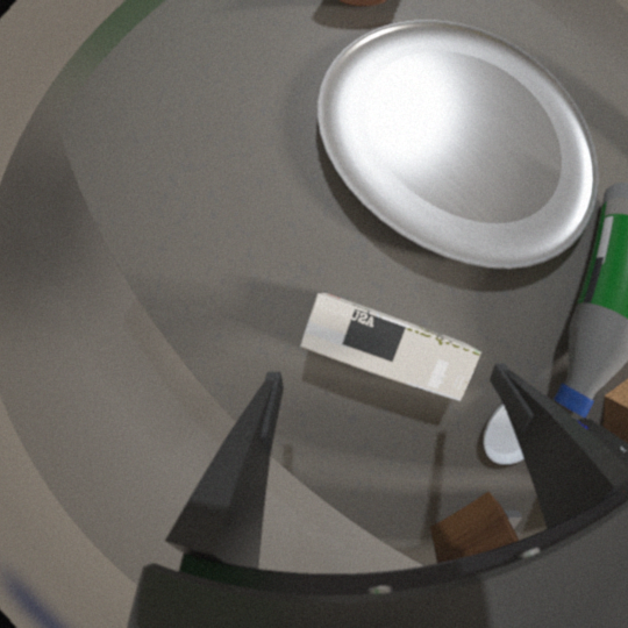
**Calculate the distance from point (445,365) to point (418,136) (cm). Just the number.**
15.5

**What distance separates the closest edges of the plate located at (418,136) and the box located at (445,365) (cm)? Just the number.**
4.6

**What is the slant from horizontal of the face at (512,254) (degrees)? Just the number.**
23

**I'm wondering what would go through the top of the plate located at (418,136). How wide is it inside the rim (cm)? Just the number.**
22.7

